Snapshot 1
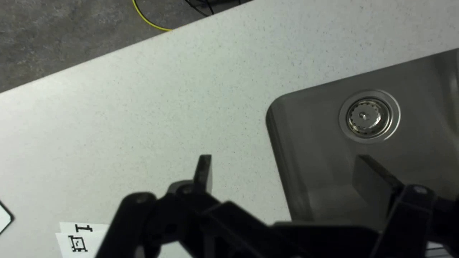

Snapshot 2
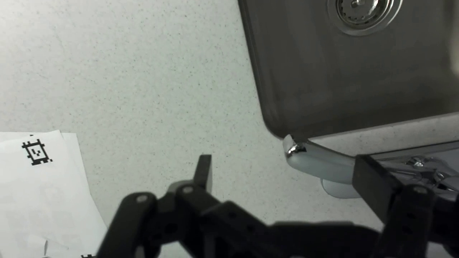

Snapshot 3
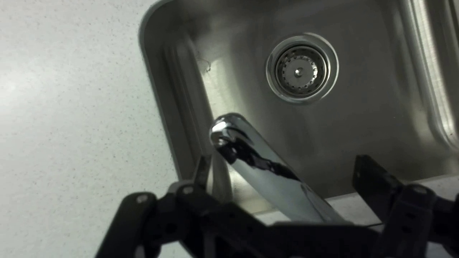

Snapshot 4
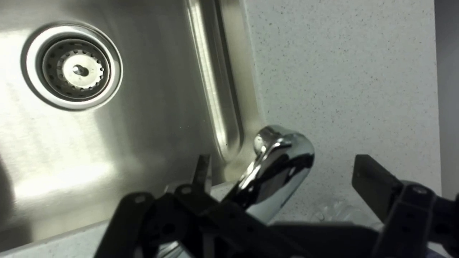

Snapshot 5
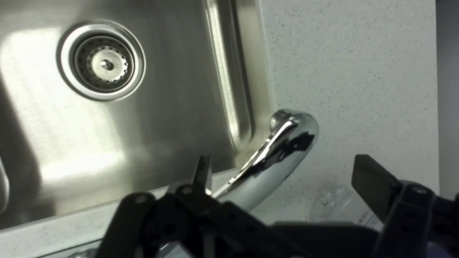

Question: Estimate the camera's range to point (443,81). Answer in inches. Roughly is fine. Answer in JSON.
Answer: {"value_in": 15}

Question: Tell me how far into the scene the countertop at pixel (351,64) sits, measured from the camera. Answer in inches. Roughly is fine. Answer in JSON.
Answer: {"value_in": 13}

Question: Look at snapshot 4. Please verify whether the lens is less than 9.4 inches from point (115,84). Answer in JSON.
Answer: {"value": false}

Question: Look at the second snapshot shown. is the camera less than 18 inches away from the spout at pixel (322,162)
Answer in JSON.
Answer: {"value": true}

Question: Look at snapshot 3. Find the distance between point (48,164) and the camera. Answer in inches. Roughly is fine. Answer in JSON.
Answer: {"value_in": 13}

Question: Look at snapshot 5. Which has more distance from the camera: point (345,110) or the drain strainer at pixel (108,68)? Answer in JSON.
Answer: {"value": "drain strainer at pixel (108,68)"}

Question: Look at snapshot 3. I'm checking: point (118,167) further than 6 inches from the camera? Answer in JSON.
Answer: {"value": true}

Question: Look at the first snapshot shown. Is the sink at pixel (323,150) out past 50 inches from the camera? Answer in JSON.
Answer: {"value": false}

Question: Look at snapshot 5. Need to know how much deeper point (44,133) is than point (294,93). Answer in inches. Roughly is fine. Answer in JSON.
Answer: {"value_in": 3}

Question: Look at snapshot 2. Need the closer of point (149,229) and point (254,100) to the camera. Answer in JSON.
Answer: {"value": "point (149,229)"}

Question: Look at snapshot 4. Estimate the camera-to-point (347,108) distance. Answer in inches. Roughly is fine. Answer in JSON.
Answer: {"value_in": 12}

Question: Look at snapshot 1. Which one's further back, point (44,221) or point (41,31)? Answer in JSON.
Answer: {"value": "point (41,31)"}

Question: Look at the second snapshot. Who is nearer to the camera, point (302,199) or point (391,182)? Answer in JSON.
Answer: {"value": "point (391,182)"}

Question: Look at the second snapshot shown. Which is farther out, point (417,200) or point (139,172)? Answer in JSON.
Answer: {"value": "point (139,172)"}

